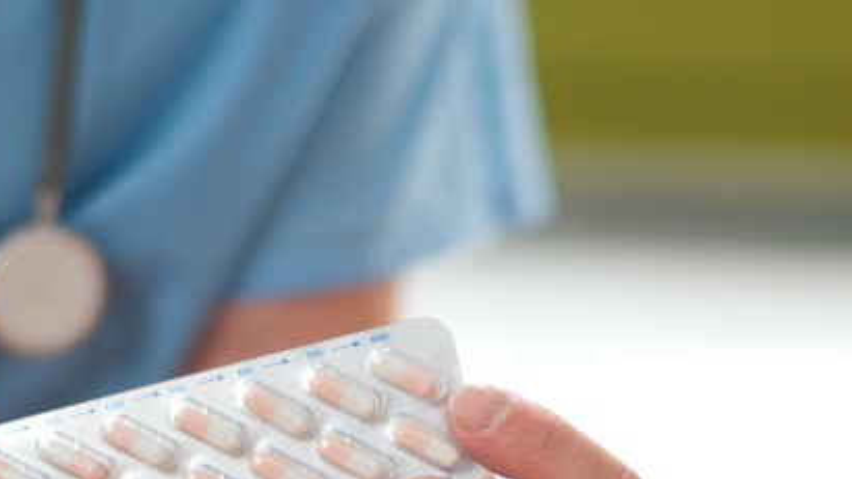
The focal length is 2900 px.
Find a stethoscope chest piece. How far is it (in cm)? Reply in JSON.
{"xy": [40, 291], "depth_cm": 92.0}
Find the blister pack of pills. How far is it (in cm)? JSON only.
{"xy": [231, 451], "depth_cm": 74.0}
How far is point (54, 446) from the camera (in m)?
0.739
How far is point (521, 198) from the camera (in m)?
1.100
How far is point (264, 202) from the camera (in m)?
0.974
